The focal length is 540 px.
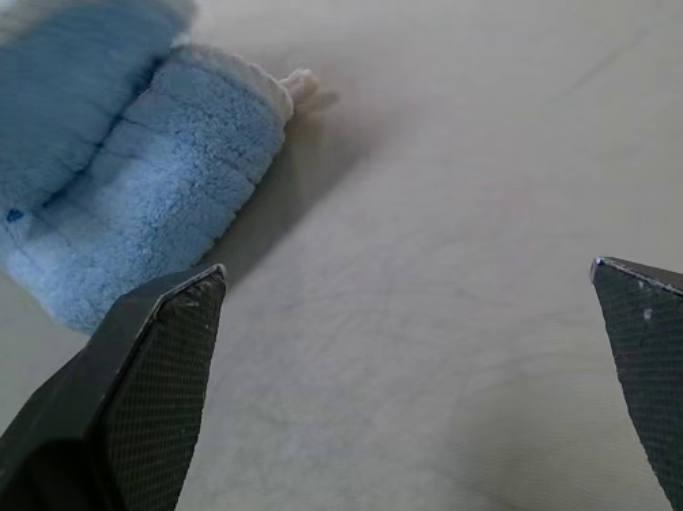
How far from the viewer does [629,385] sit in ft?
0.290

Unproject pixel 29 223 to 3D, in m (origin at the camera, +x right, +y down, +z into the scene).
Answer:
(-0.111, -0.011, 0.194)

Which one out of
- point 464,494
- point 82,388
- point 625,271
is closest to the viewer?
point 82,388

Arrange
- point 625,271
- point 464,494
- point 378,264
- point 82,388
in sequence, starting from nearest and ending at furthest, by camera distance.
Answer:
point 82,388 → point 625,271 → point 464,494 → point 378,264

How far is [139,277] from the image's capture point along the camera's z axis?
17.4cm

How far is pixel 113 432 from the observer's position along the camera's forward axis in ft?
0.196

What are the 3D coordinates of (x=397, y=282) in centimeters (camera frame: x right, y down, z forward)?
(1.7, 0.8, 16.5)

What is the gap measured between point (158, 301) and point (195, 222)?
11.1 cm

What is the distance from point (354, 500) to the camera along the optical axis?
0.134 meters

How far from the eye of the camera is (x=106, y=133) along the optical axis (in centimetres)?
19.3

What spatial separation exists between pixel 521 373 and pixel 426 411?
2.6 centimetres

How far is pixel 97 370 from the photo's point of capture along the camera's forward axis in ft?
0.208

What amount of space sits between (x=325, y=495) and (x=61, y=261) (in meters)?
0.116

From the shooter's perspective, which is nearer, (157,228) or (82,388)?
(82,388)

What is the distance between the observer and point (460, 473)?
0.127 metres

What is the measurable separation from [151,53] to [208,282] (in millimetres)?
128

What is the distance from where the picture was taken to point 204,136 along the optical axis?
0.602 ft

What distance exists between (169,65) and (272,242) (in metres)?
0.072

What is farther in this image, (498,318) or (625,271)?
(498,318)

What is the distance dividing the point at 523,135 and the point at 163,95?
0.126 metres

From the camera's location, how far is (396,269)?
0.168 meters

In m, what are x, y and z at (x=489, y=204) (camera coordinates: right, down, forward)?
(0.047, -0.016, 0.170)

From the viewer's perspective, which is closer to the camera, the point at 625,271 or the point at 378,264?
the point at 625,271
